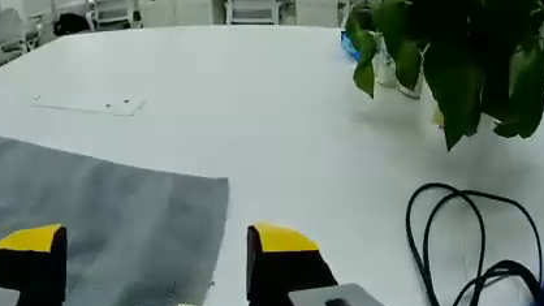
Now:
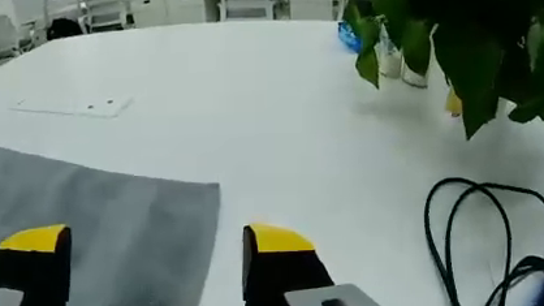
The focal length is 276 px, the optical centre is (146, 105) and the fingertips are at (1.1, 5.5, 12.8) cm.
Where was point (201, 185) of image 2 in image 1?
[211, 180]
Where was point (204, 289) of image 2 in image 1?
[216, 268]
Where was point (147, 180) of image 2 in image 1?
[164, 174]
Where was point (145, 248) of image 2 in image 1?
[164, 234]
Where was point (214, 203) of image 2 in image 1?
[223, 196]
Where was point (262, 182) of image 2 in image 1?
[265, 180]
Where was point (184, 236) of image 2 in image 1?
[197, 226]
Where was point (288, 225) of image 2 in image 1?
[291, 225]
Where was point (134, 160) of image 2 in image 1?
[152, 156]
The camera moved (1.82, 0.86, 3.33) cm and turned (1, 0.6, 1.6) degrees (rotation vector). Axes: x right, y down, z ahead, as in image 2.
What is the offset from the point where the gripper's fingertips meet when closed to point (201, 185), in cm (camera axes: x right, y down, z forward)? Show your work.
Same point in image 1: (211, 180)
Lens distortion: small
Corrected for the turn = (211, 180) rotated by (-1, -0.6, -1.6) degrees = (210, 183)
Disparity in x = 210 - 201 = 9 px, too small to triangulate
Estimated depth ≈ 24.9 cm
Right of the camera ≈ 5.1 cm
Down from the camera ≈ 7.6 cm
Offset = (right, down, depth) - fingertips = (5.1, 7.6, 24.9) - (1.1, 5.5, 12.8) = (4.0, 2.1, 12.1) cm
If I closed now, would that point be between the fingertips? no
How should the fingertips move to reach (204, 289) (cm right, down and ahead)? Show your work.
Same point in image 1: (216, 268)
Lens distortion: too large to triangulate
Estimated depth ≈ 15.5 cm
Right of the camera ≈ 4.0 cm
Down from the camera ≈ 12.7 cm
Offset = (right, down, depth) - fingertips = (4.0, 12.7, 15.5) - (1.1, 5.5, 12.8) = (2.9, 7.2, 2.7) cm
If I closed now, would that point be between the fingertips? no
